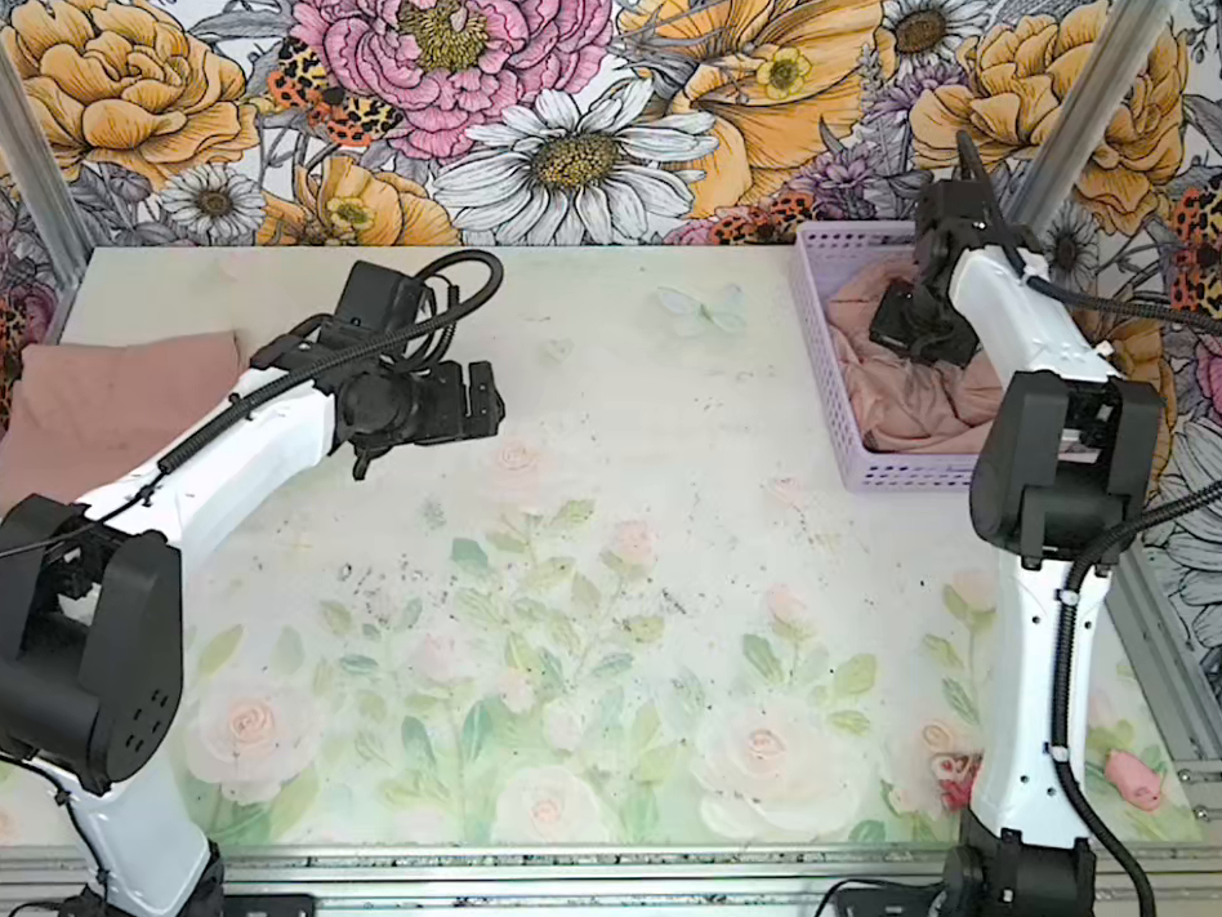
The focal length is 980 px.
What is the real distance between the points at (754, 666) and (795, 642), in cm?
4.6
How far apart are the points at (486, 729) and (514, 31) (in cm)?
69.6
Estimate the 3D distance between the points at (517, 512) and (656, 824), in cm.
31.8
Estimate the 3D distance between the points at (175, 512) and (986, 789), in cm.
58.4
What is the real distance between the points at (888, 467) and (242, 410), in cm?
66.6
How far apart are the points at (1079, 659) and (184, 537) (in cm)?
58.6
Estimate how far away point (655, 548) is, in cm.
98.1
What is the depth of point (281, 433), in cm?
60.0
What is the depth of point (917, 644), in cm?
91.8
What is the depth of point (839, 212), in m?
1.244
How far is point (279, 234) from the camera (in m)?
1.266
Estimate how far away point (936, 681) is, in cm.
89.7
